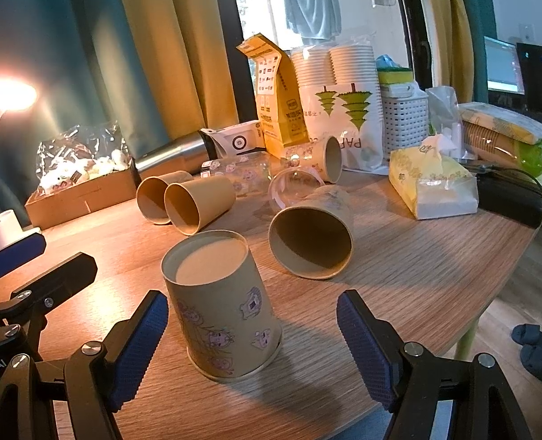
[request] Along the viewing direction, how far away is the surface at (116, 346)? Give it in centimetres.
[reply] That's 7.2 centimetres.
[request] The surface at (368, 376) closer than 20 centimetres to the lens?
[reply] Yes.
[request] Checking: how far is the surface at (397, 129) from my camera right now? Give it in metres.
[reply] Close to 0.415 metres.
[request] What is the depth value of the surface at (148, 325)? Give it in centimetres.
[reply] The surface at (148, 325) sits about 9.2 centimetres away.
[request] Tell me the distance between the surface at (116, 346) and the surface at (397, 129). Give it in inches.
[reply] It comes to 18.7 inches.
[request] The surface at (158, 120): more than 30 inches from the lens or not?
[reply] No.
